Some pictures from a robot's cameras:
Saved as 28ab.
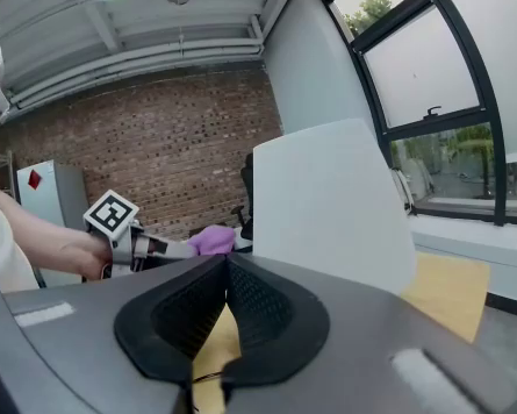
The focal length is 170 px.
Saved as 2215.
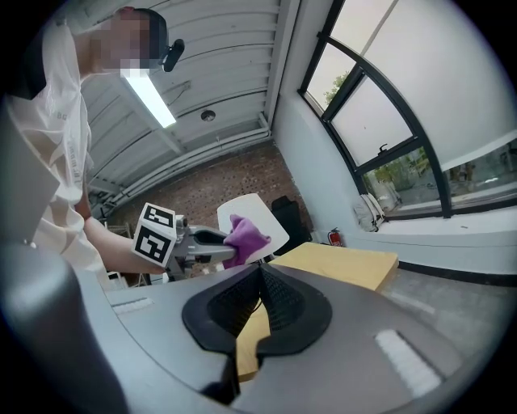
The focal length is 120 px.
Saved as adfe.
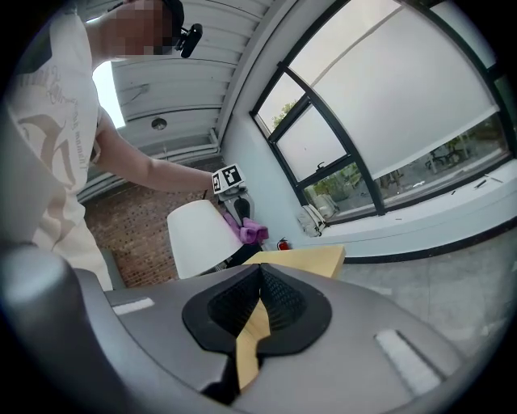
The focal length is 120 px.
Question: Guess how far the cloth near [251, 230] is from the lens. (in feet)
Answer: Depth: 1.1 feet.

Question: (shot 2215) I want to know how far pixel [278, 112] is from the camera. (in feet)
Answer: The camera is 6.2 feet from pixel [278, 112].

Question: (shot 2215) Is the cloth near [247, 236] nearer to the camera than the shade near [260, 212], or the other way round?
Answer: That would be the cloth.

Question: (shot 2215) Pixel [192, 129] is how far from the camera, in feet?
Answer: I'd estimate 6.0 feet.

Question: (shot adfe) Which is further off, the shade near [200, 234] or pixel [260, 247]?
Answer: Pixel [260, 247] is further away.

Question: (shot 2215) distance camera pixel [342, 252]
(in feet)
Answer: Roughly 1.5 feet.

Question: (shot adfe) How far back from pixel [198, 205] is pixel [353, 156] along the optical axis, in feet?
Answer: Pixel [353, 156] sits 2.3 feet further back.

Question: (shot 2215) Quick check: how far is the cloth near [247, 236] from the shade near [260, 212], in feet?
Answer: Around 0.3 feet, point to point.

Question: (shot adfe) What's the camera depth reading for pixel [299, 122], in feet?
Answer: Close to 4.4 feet.

